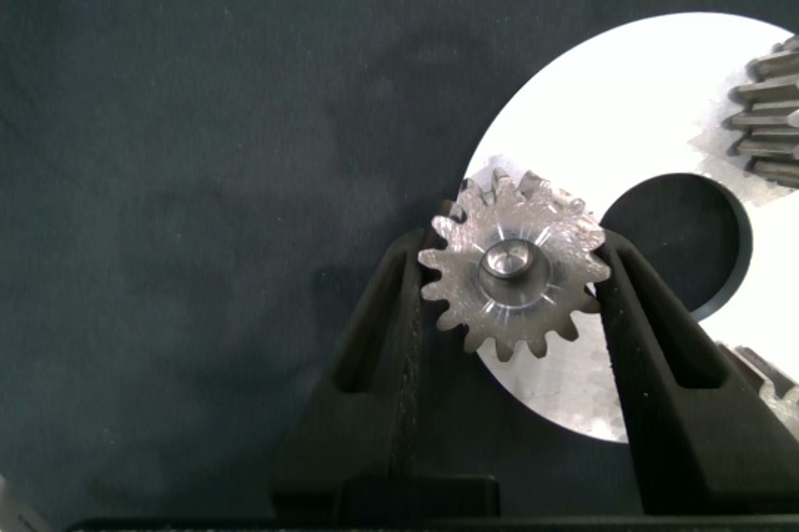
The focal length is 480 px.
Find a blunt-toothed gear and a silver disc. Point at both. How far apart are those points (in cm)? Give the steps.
Blunt-toothed gear: pixel (517, 263), depth ≈ 10.6 cm
Silver disc: pixel (608, 124), depth ≈ 13.7 cm
Difference in the image plane ≈ 5.0 cm
Depth difference = 13.7 − 10.6 = 3.1 cm
Distance = √(difference in the image plane² + depth difference²) = √(5.0² + 3.1²) = 5.9 cm
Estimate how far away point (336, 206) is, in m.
0.155
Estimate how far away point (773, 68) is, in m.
0.125
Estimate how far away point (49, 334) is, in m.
0.169
